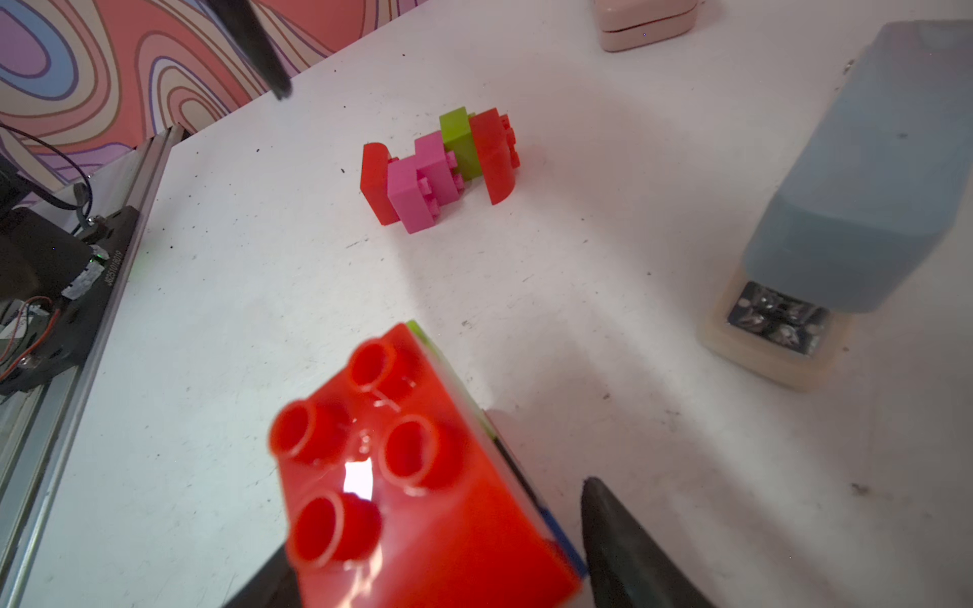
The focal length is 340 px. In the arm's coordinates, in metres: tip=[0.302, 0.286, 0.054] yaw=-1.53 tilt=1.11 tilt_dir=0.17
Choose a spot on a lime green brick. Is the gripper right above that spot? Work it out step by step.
Lime green brick: pixel (454, 123)
Spot straight below the gripper: (502, 518)
Offset right in the image ≈ -0.017 m
Offset up in the image ≈ 0.213 m
Image right, in the arm's axes = (cos(yaw), sin(yaw)) = (cos(-1.53), sin(-1.53)) = (0.041, -0.999)
Image up, in the arm's axes = (-sin(yaw), cos(yaw)) = (0.999, 0.041)
Move = offset right × image right + offset up × image up = -0.017 × (0.041, -0.999) + 0.213 × (0.999, 0.041) = (0.212, 0.026) m
New position = tip + move = (0.302, 0.286) + (0.212, 0.026) = (0.514, 0.312) m
Distance to move = √(0.212² + 0.026²) = 0.214 m
Lined up (within 0.02 m)? 0.214 ≥ 0.02, so no
